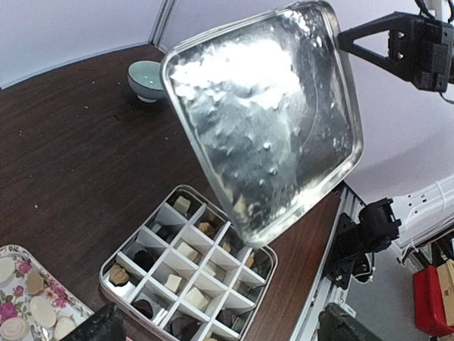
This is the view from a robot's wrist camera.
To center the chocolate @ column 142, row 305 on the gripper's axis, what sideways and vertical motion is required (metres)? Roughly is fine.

The in-plane displacement from the gripper axis to the chocolate @ column 142, row 305 amounts to 0.09 m left and 0.15 m down.

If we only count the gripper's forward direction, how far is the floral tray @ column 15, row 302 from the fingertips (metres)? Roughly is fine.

Something like 0.07 m.

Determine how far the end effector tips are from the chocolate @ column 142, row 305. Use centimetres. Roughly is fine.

roughly 22 cm

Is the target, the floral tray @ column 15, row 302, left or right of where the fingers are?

Left, no doubt.

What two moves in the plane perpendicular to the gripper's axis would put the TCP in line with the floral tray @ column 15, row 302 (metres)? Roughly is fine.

It's 0.24 m left and 0.12 m down in the gripper's frame.

